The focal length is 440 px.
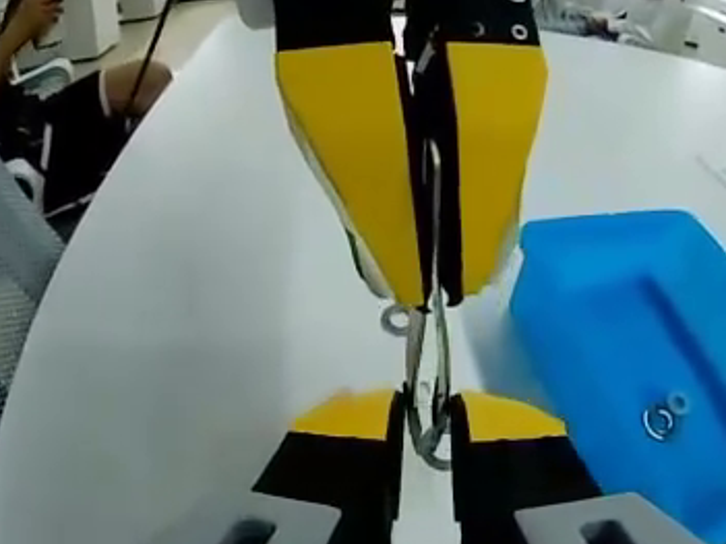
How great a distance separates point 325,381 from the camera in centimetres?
19.6

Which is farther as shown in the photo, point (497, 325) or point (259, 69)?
point (259, 69)

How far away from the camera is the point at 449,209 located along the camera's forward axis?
2.98 inches

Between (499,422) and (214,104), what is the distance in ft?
1.287

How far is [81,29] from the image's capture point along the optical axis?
2.389 meters

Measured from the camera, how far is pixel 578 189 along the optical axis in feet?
1.010

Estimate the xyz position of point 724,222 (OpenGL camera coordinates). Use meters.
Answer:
(0.310, 0.029, -0.281)

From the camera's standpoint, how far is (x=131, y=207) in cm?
27.4

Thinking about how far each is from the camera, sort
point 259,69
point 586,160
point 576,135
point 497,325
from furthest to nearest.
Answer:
point 259,69, point 576,135, point 586,160, point 497,325

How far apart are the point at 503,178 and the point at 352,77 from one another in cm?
3.2

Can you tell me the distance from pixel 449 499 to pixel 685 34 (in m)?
3.840

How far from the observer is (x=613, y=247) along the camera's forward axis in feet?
0.695

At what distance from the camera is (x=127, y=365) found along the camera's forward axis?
19.2cm

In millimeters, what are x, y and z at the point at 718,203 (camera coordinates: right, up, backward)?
(324, 49, -301)

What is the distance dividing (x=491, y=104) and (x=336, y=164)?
29 mm

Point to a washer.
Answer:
(398,317)

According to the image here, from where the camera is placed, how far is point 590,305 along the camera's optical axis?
22.4 centimetres

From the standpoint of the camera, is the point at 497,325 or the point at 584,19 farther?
the point at 584,19

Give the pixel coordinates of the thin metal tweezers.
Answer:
[422,356]
